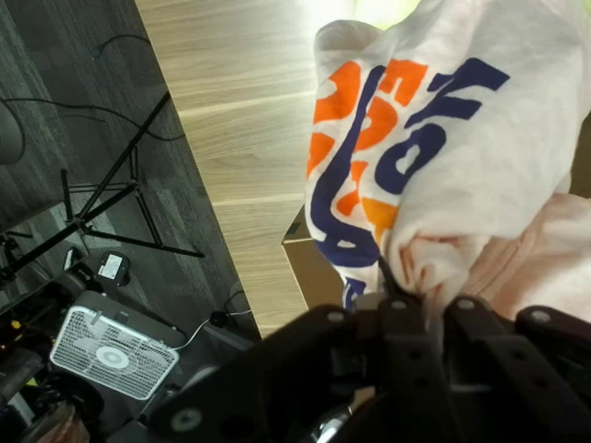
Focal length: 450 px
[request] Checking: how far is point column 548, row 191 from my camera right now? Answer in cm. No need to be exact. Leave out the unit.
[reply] 15
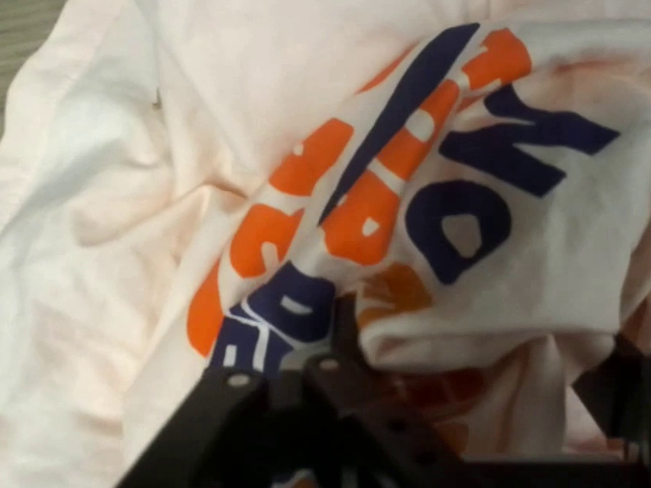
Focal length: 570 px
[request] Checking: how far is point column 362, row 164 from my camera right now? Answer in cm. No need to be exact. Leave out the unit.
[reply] 15
